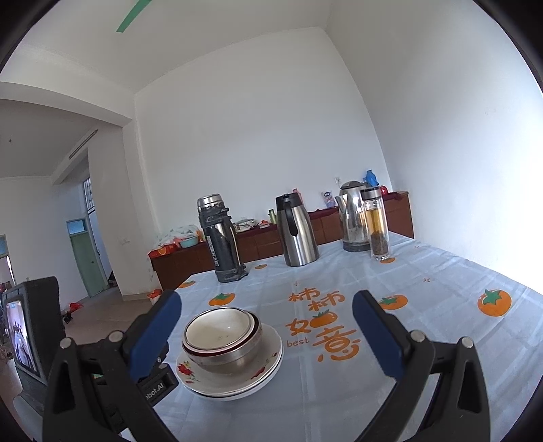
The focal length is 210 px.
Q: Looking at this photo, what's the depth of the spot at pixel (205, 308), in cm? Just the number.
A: 57.5
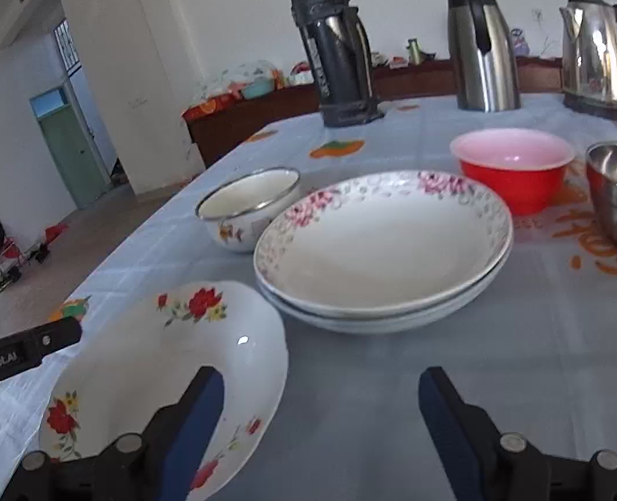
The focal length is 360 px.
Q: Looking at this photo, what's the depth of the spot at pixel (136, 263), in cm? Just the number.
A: 39.4
